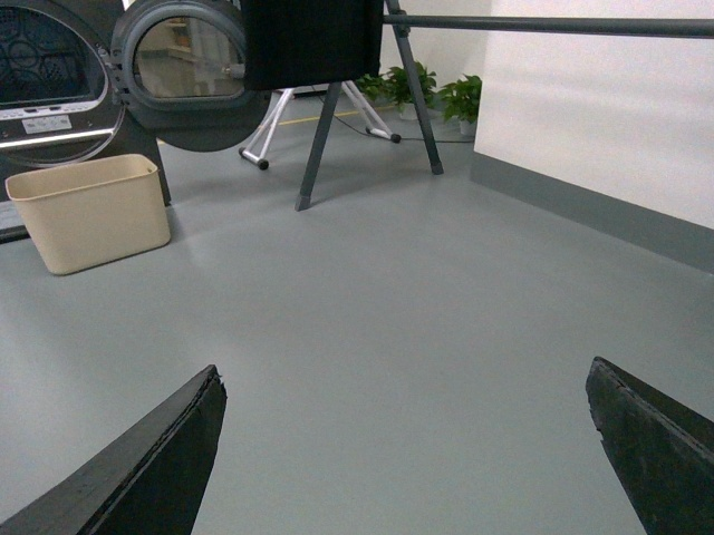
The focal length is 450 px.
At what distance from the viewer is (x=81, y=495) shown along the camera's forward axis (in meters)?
0.064

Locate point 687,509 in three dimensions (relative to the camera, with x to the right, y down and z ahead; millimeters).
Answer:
(55, 39, 73)

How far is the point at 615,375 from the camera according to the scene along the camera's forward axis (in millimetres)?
91

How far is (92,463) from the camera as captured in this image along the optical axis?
0.225ft

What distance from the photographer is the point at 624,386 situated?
0.087m

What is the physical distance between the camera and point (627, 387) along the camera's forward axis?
8.7cm

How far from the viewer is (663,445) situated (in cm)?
7.7

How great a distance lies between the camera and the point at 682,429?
7.4cm

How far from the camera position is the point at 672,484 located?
7.6 centimetres

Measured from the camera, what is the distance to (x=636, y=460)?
84 millimetres
